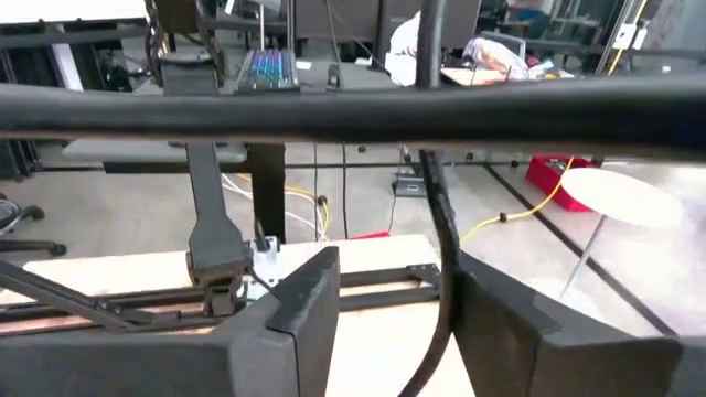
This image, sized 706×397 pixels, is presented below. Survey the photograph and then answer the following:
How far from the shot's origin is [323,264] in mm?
90

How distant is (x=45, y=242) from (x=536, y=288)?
2397mm

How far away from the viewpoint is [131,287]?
0.596 metres

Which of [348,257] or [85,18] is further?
[85,18]

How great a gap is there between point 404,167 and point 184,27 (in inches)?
100.58

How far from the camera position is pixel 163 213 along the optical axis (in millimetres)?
2022

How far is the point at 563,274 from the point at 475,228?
535mm

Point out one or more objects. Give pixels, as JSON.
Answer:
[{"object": "cord", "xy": [447, 259]}]

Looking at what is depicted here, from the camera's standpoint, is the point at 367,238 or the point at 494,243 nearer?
the point at 367,238

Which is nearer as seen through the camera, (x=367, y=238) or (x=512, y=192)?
(x=367, y=238)

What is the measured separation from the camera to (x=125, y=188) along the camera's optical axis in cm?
220.7

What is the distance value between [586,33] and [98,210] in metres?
4.332

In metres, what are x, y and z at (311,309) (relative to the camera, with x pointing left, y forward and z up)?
(0.009, 0.068, -0.021)

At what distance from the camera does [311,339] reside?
69mm

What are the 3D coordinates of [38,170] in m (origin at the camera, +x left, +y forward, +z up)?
(2.089, 2.279, 0.186)

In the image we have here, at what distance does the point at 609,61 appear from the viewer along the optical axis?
3.490m

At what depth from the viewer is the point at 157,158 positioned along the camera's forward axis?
0.721 m

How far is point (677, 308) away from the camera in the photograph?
1.783 meters
